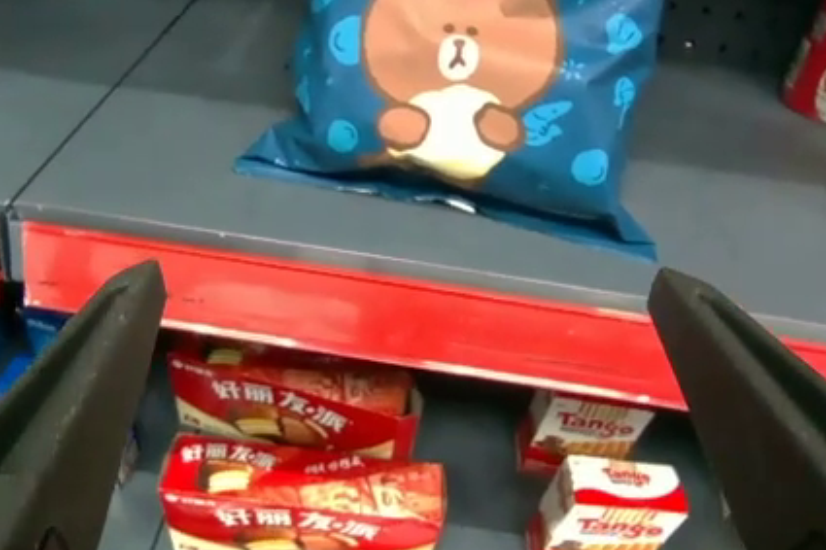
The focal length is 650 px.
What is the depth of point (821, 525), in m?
0.08
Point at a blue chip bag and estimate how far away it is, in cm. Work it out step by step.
Location: (475, 59)
Opposite edges: (297, 91), (635, 104)
Size in pixels = √((635 − 297)² + (104 − 91)²) = 338 px
Physical size ≈ 16.0 cm
Distance from the camera = focal length × physical size / size in pixels = 650 × 16.0 / 338 = 30.8 cm
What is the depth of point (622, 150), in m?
0.31
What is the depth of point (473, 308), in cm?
29.7
